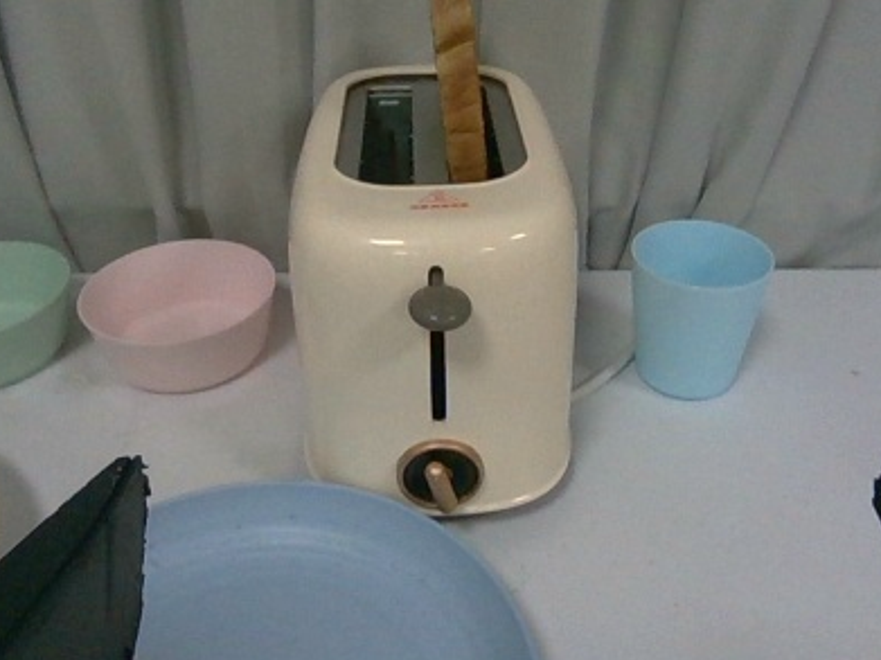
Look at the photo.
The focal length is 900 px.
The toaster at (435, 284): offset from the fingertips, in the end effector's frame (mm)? 4 millimeters right, 118 millimeters down and 230 millimeters forward
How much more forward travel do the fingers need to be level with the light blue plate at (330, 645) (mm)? 168 millimeters
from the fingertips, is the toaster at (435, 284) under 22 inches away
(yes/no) yes
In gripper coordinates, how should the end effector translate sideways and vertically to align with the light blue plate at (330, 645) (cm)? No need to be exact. 4 centimeters left and 26 centimeters down
